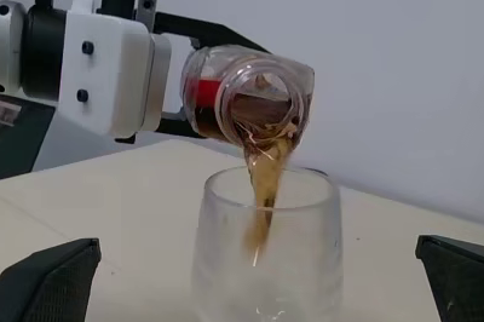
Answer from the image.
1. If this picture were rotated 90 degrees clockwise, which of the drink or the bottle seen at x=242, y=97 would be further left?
The drink
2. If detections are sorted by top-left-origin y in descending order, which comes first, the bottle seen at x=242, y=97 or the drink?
The drink
